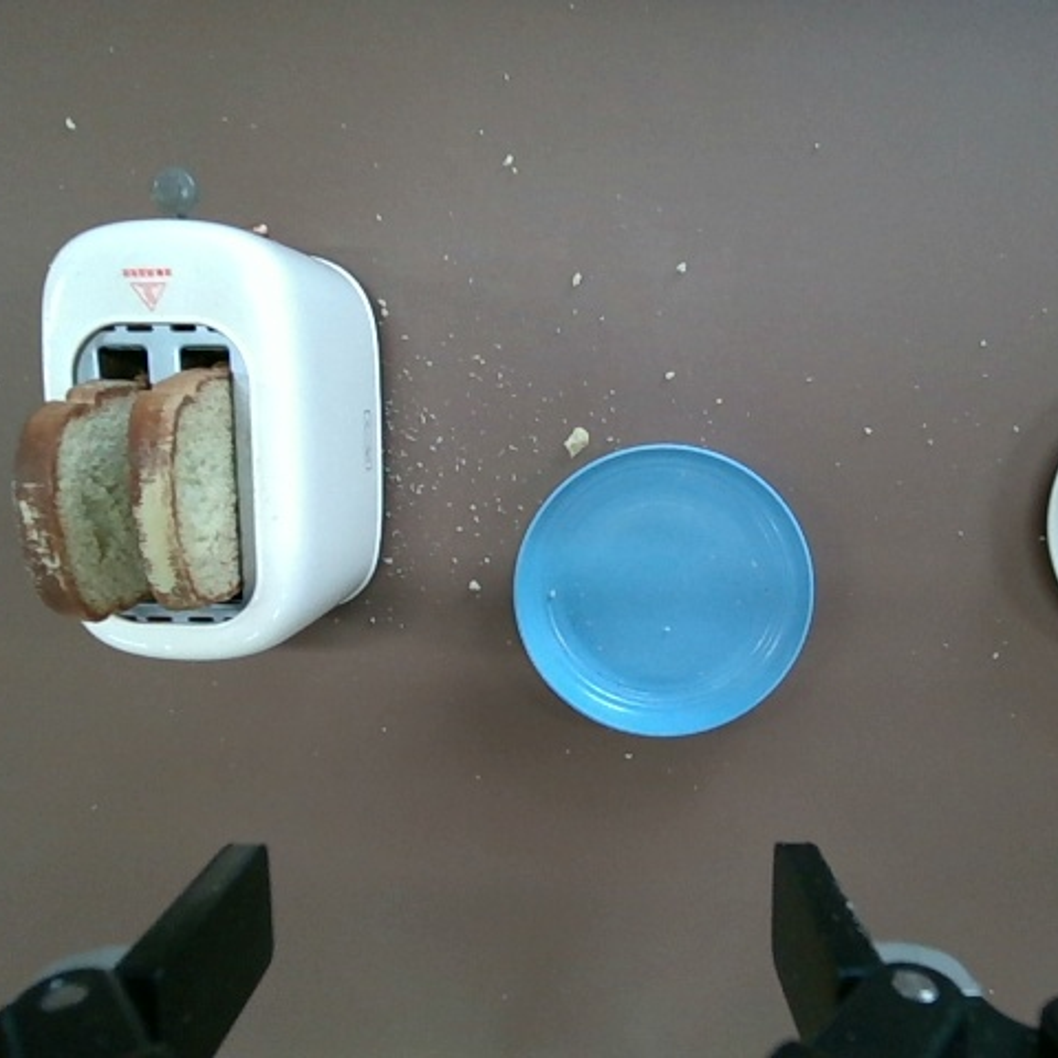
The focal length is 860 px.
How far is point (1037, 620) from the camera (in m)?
0.581
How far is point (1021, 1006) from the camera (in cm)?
62.8
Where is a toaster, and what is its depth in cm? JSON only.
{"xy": [153, 298], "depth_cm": 40.9}
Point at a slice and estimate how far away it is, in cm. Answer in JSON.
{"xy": [181, 419], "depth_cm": 36.6}
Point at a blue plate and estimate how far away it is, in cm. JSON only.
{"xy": [666, 583], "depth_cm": 58.1}
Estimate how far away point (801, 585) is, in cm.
56.2
